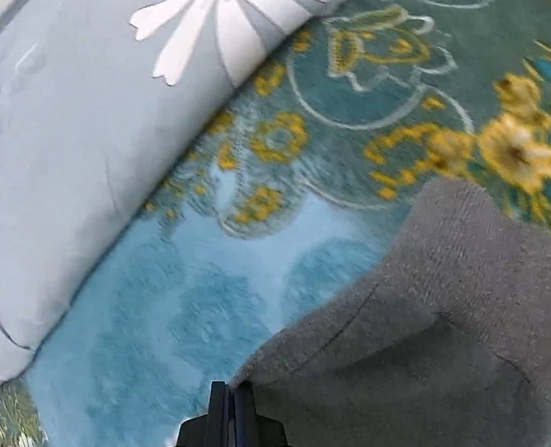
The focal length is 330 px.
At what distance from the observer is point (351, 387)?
13.3 cm

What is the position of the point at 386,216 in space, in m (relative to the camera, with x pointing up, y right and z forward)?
(0.006, 0.061, 0.176)

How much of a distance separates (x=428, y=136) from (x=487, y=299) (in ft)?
0.300

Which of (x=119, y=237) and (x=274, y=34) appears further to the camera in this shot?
(x=119, y=237)

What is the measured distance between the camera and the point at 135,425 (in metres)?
0.257

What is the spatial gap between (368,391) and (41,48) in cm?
49.1

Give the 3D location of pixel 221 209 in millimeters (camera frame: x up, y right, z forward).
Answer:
(10, -38, 231)

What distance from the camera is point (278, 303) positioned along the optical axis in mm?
203

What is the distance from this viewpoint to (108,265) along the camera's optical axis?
0.290m

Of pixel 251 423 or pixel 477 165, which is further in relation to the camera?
pixel 477 165

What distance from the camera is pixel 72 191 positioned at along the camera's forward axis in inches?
10.56

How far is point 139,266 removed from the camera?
0.880 feet

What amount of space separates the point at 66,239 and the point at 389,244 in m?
0.286

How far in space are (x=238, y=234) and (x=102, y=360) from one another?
8.35 inches

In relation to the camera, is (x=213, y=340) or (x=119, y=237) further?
(x=119, y=237)

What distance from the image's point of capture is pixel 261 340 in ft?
0.675

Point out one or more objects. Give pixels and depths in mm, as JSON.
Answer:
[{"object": "sweatshirt", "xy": [408, 370], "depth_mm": 136}, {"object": "pale blue pillow", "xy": [32, 166], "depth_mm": 301}]

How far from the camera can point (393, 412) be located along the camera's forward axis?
0.437 ft
